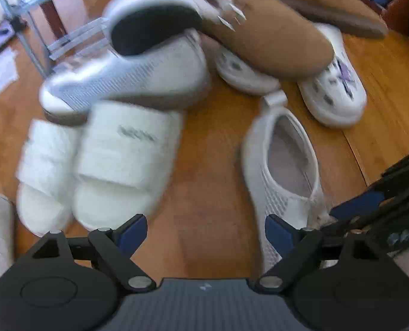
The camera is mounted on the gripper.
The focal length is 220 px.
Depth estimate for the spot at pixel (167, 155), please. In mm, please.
259 millimeters.

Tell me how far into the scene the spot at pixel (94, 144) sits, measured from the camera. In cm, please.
22.5 centimeters.

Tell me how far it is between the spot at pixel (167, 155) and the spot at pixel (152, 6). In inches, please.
6.5 inches.

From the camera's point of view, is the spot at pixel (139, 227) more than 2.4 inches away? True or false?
True.

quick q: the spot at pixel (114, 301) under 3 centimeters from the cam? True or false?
False.

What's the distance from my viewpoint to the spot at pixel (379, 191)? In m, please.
0.161 meters.

